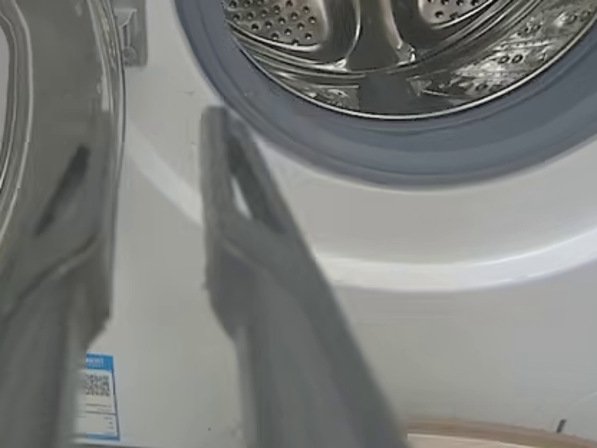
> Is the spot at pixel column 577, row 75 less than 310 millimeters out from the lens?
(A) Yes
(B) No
(B)
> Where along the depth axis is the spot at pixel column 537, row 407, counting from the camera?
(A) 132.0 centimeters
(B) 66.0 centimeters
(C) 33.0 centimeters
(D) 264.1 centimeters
(B)
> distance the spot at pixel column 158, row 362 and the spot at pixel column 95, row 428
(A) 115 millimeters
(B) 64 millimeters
(A)
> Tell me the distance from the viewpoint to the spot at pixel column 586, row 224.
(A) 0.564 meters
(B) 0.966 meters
(A)
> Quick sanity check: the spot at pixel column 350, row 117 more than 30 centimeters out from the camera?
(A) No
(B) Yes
(B)
